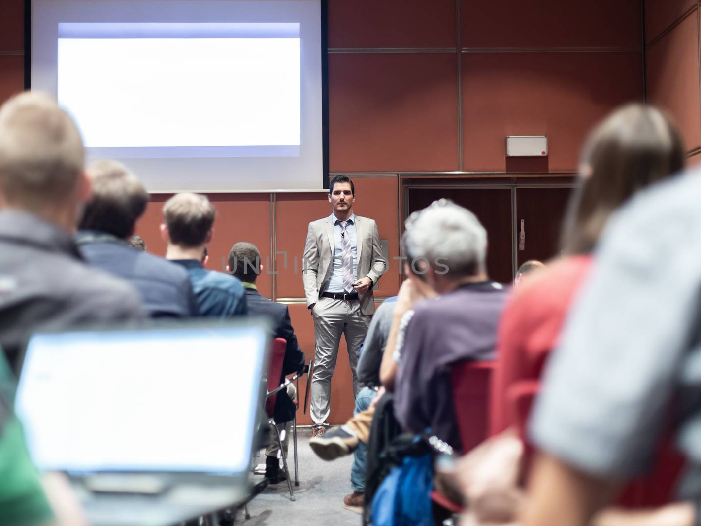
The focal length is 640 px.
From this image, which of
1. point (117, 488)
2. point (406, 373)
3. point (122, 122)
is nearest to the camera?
point (117, 488)

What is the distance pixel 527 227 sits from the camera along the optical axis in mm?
6144

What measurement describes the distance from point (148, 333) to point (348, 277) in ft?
14.5

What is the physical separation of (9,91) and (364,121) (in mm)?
3152

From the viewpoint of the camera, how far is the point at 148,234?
5.63 meters

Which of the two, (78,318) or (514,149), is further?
(514,149)

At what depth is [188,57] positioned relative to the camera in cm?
562

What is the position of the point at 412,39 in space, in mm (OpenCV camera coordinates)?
(556, -2006, 5794)

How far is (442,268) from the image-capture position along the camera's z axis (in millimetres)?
1856

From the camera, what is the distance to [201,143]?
5.63 metres

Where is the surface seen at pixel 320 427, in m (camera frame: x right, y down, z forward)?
(-0.23, 1.30, 5.07)

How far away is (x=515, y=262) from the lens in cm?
615

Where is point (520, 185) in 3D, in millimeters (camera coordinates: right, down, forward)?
(1580, -719, 6036)

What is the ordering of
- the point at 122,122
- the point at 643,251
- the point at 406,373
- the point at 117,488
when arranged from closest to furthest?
the point at 643,251, the point at 117,488, the point at 406,373, the point at 122,122

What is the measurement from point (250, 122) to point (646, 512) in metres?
5.43

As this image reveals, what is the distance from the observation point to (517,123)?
5.82 metres

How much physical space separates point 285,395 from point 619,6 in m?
4.70

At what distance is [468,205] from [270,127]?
1.97m

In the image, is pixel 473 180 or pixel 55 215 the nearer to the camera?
pixel 55 215

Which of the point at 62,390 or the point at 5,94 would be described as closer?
the point at 62,390

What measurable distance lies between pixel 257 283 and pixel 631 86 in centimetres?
382

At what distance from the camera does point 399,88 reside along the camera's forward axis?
5799mm

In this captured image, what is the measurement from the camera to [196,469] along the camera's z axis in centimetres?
93
